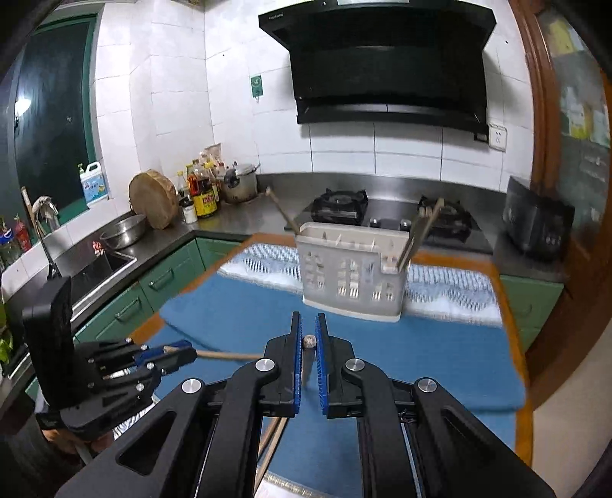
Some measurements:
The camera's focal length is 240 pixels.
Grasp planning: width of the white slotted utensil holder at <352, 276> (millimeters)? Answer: Best guess: 185 mm.
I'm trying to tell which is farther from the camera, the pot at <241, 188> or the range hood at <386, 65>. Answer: The pot is further away.
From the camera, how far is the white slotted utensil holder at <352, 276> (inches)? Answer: The white slotted utensil holder at <352, 276> sits about 14.7 in away.
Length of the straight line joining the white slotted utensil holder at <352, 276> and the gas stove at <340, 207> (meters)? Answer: roughly 0.589 m
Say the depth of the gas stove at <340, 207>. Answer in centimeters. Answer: Approximately 90.9 cm.
